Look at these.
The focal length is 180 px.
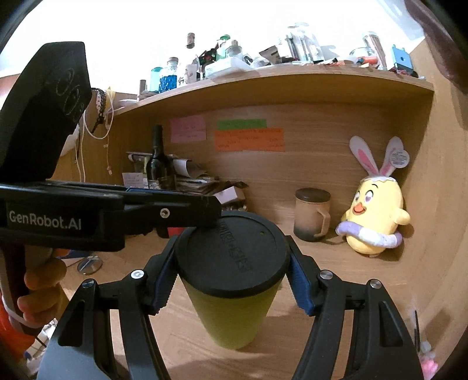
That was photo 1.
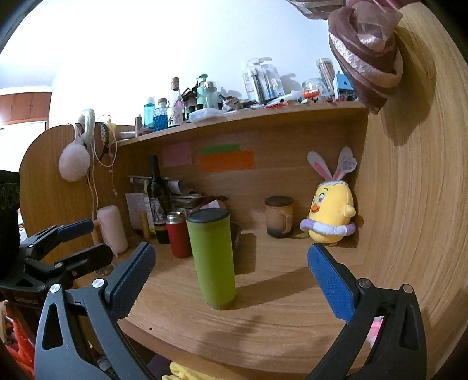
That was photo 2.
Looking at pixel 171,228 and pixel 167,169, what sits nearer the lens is pixel 171,228.
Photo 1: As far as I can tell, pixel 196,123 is 54.7 centimeters from the camera.
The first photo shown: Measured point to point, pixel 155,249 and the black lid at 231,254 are 38.0 centimeters apart.
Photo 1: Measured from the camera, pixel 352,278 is 25.9 centimeters away.
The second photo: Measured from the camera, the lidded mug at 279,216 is 52.0 centimeters away.
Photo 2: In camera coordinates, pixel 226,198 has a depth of 66.3 centimeters.
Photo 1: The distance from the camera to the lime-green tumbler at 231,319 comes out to 9.1 centimeters.
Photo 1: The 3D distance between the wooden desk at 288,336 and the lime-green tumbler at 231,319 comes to 16.3 centimeters.
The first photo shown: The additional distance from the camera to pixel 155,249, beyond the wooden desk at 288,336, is 23.1 centimeters.
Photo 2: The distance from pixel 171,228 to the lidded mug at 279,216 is 30.9 centimeters.
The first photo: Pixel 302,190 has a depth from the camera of 43.8 centimeters.
